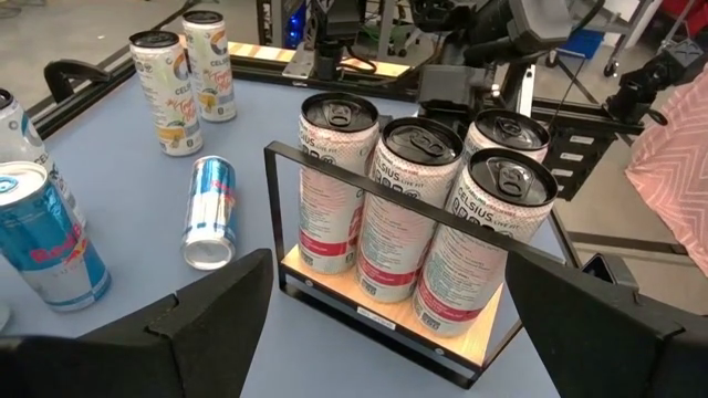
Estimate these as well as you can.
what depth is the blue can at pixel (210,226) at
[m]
0.355
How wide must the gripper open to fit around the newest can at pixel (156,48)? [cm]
5.2
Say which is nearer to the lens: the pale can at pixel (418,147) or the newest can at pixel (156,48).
pale can
